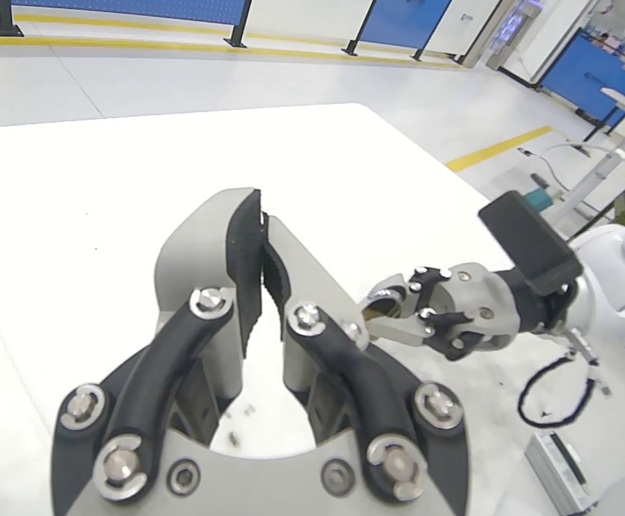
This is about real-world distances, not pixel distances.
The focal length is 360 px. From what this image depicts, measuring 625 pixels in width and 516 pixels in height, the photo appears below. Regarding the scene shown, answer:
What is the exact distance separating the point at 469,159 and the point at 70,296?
2.849 metres

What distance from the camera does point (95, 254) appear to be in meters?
0.326

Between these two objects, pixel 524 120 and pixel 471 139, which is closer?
pixel 471 139

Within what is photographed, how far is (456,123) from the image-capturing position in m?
3.096

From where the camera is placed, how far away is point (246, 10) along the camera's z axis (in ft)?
7.713

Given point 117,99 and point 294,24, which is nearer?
point 117,99

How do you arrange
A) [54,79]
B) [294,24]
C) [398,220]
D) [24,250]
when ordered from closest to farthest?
1. [24,250]
2. [398,220]
3. [54,79]
4. [294,24]

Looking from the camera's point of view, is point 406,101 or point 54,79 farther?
point 406,101

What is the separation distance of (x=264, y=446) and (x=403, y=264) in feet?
1.010

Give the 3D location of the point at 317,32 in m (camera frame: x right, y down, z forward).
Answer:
(0.058, -1.973, 3.012)

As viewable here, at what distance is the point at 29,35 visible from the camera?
4.910 ft

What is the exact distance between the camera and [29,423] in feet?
0.756

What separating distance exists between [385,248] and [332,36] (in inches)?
131.60

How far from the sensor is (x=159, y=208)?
392mm

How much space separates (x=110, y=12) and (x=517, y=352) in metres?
2.392

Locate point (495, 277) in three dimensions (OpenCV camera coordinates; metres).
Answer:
(0.161, 0.017, 0.336)

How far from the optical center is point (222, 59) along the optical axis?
7.054 feet

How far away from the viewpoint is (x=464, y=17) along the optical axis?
4.255 metres

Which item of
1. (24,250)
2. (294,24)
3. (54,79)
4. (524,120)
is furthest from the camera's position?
(524,120)

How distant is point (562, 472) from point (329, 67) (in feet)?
9.217

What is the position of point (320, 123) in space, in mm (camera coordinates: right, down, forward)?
(17, -260, 685)

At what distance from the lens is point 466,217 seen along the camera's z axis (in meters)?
0.668

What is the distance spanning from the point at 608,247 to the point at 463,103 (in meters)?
3.769
